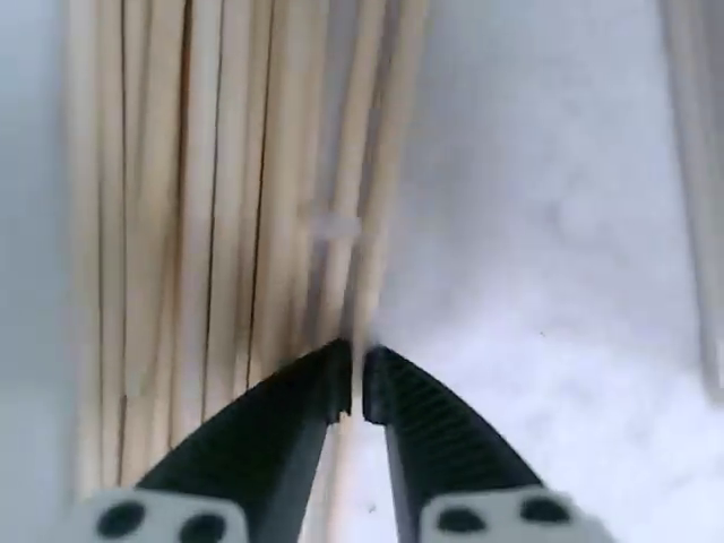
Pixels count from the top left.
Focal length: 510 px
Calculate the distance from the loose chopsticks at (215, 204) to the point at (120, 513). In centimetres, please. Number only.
6.6
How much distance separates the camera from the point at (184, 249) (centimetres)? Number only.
11.9
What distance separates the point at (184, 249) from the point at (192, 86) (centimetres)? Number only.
3.6
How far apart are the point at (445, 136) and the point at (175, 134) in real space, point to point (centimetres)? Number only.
6.0
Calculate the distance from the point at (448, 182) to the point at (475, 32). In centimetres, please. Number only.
3.3
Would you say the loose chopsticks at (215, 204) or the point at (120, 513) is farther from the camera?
loose chopsticks at (215, 204)
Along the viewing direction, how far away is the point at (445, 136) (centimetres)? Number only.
12.0
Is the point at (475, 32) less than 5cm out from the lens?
nope
